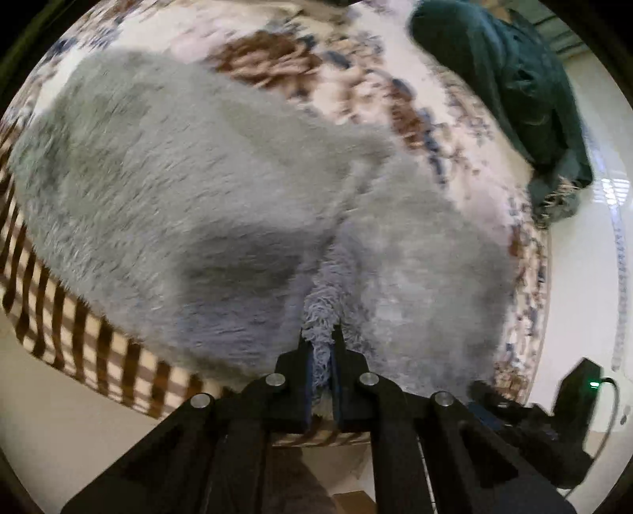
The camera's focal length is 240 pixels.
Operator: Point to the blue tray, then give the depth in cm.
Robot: I'd need a view that shows the blue tray, and this one doesn't.
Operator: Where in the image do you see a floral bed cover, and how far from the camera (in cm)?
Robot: [368, 79], 29.0 centimetres
